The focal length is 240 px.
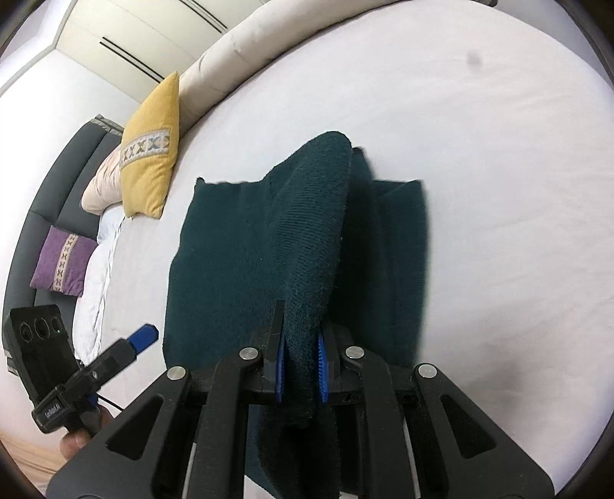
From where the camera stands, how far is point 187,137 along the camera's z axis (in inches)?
26.67

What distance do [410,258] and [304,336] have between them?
0.106 meters

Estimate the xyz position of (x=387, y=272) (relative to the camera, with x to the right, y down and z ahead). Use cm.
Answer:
(6.3, 1.9, 15.7)

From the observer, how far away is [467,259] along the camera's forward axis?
135mm

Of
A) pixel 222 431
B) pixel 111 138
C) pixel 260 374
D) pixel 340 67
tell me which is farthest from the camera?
pixel 111 138

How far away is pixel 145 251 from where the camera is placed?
54.5cm

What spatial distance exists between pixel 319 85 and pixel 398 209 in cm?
29.1

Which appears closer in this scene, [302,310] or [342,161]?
[302,310]

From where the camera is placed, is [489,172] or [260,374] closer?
[260,374]

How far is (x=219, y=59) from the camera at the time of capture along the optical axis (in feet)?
1.522

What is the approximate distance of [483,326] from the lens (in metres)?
0.112

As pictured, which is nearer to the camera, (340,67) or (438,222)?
(438,222)

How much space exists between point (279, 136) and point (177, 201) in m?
0.314

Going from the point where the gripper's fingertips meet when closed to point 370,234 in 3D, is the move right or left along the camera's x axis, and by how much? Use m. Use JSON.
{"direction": "right", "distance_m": 0.052}

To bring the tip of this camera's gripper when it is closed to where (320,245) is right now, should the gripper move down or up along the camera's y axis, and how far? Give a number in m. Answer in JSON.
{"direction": "up", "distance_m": 0.036}

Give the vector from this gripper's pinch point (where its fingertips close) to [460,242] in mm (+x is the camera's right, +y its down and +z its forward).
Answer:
(118, -39, 13)

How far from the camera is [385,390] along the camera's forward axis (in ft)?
0.183

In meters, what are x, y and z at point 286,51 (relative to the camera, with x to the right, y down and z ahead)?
(-0.030, -0.510, 0.463)

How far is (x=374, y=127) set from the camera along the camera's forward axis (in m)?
0.229

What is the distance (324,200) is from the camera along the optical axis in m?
0.113

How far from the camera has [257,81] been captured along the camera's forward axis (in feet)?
1.695

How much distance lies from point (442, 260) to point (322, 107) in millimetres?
270

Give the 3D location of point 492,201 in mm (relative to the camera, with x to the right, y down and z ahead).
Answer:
(151, -33, 132)

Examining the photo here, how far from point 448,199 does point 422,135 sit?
78 millimetres

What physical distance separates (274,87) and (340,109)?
25.1 cm

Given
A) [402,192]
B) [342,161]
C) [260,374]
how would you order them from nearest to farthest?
[260,374]
[342,161]
[402,192]

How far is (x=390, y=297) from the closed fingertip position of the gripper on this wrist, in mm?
68
